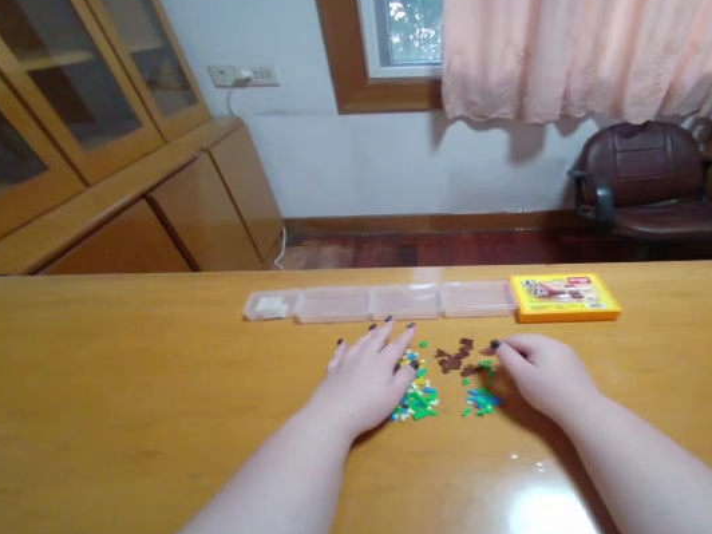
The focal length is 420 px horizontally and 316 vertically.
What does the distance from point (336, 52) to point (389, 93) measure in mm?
239

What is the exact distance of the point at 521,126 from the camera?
5.099 ft

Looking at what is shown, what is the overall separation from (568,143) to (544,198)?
31.1cm

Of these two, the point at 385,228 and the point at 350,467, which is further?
the point at 385,228

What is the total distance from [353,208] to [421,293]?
1525 mm

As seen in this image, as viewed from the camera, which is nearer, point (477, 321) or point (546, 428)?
point (546, 428)

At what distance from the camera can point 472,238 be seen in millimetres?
1822

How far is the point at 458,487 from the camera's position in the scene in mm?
355

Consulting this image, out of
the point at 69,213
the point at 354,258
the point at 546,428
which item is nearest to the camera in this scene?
the point at 546,428

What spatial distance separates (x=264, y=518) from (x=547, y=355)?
0.274m

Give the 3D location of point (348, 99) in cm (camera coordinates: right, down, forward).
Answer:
(-1.7, -82.3, 157.9)

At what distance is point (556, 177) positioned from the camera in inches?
66.08

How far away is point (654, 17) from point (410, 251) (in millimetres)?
1348

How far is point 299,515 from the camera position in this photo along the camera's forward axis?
0.296 m

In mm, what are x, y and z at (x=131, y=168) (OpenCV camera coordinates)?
(-573, -343, 1214)

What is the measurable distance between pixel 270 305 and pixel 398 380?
0.811 feet

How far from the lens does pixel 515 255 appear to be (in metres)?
1.707

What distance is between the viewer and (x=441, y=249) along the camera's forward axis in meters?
1.862

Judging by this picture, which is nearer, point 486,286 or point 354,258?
point 486,286

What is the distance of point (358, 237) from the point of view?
2.027 meters

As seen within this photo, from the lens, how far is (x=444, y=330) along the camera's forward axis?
0.513m

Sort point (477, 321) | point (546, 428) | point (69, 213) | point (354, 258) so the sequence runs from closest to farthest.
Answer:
1. point (546, 428)
2. point (477, 321)
3. point (69, 213)
4. point (354, 258)

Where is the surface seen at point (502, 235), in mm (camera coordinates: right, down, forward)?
(653, -189, 1776)
